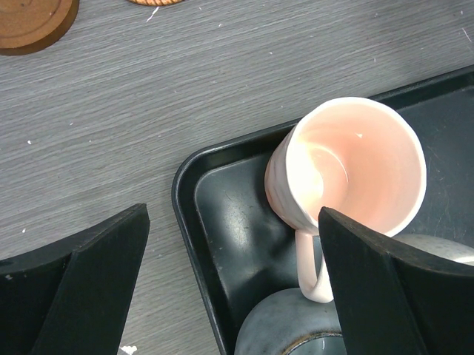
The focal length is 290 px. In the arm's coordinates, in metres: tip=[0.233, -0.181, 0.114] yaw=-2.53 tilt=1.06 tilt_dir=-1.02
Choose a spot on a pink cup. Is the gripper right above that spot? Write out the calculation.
Pink cup: pixel (351, 158)
Where the gripper would land: (221, 219)
Gap right in the picture ≈ 0.101 m
Gap up in the picture ≈ 0.049 m
Picture right, in the arm's axes = (cos(yaw), sin(yaw)) = (cos(-2.53), sin(-2.53)) = (-0.819, -0.574)
Picture up, in the arm's axes = (-sin(yaw), cos(yaw)) = (0.574, -0.819)
Move = gap right * picture right + gap up * picture up = 0.101 * (-0.819, -0.574) + 0.049 * (0.574, -0.819) = (-0.055, -0.098) m
Target = tip + move = (0.233, -0.181) + (-0.055, -0.098) = (0.178, -0.279) m
Distance to move = sqrt((-0.055)^2 + (-0.098)^2) = 0.112 m
Lined up (within 0.02 m)? 0.112 >= 0.02, so no
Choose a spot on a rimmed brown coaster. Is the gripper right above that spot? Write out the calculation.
Rimmed brown coaster: pixel (32, 24)
Where the gripper would land: (221, 219)
Gap right in the picture ≈ -0.165 m
Gap up in the picture ≈ 0.160 m
Picture right, in the arm's axes = (cos(yaw), sin(yaw)) = (cos(-2.53), sin(-2.53)) = (-0.819, -0.574)
Picture up, in the arm's axes = (-sin(yaw), cos(yaw)) = (0.574, -0.819)
Move = gap right * picture right + gap up * picture up = -0.165 * (-0.819, -0.574) + 0.160 * (0.574, -0.819) = (0.227, -0.036) m
Target = tip + move = (0.233, -0.181) + (0.227, -0.036) = (0.460, -0.217) m
Distance to move = sqrt(0.227^2 + (-0.036)^2) = 0.230 m
Lined up (within 0.02 m)? 0.230 >= 0.02, so no
